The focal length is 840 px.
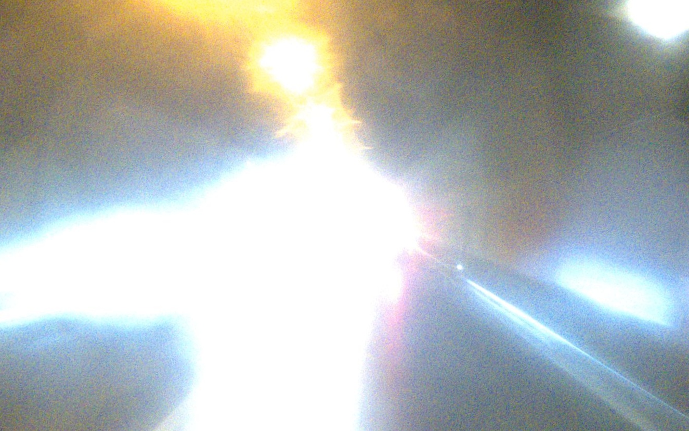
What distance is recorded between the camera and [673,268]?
10.2 metres

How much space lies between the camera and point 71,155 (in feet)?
61.7

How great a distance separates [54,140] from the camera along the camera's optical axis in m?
17.4

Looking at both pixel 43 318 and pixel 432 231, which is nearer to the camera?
pixel 43 318

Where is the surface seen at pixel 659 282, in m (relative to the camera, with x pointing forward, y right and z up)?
(10.63, 4.06, -0.82)

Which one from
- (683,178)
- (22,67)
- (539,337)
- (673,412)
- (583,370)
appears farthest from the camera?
(22,67)

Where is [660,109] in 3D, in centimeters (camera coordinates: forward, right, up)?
(1086, 417, 133)

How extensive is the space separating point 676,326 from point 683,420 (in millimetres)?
3782

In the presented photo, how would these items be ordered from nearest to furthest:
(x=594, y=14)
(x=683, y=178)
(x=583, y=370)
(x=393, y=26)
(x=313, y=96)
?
(x=583, y=370), (x=683, y=178), (x=594, y=14), (x=393, y=26), (x=313, y=96)

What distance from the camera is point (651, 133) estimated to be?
11227mm

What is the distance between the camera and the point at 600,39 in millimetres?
12535

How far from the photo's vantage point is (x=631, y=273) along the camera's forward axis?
1202cm

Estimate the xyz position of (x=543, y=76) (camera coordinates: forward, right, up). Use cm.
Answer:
(1680, 402, 267)

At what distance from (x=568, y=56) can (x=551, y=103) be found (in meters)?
2.76

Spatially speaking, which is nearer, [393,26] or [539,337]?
[539,337]

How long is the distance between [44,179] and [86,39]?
109 inches

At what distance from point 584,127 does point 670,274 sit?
15.6 feet

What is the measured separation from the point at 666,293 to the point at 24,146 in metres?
12.1

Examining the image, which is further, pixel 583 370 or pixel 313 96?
pixel 313 96

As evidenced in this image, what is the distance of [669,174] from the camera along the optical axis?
1058 cm

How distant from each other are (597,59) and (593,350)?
584cm

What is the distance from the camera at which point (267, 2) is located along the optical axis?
14199mm

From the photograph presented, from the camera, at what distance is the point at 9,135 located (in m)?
15.8
